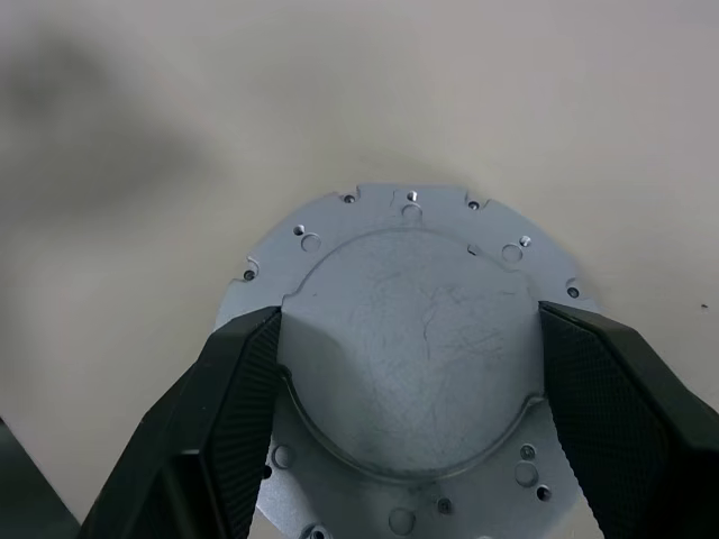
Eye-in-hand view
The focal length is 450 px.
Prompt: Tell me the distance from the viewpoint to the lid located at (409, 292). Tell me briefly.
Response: Approximately 9.7 centimetres.

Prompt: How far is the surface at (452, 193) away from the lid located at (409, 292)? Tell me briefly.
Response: Approximately 3.0 centimetres.

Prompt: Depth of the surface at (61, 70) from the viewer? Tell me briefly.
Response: 16.2 centimetres, roughly.

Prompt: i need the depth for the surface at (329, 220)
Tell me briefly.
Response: Maybe 10.8 centimetres.

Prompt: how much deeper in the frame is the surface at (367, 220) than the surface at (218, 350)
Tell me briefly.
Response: Estimated 3.5 centimetres.

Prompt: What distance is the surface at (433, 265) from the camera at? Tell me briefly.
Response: It's 9.9 centimetres away.

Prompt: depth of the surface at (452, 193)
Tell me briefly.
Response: 11.1 centimetres from the camera.

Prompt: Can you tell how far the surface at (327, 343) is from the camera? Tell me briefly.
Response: Somewhere near 9.3 centimetres.

